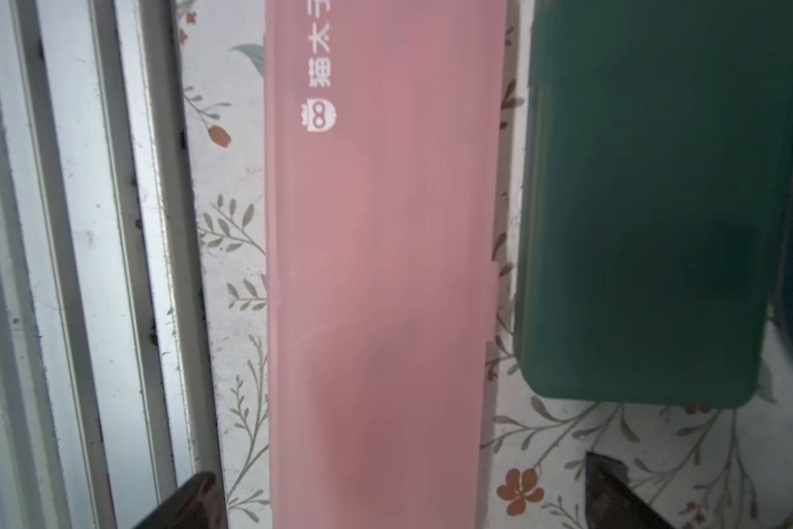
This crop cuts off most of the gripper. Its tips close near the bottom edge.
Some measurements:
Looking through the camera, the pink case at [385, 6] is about 11.7 centimetres away.
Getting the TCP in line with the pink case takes 0.6 centimetres left and 10.3 centimetres up.
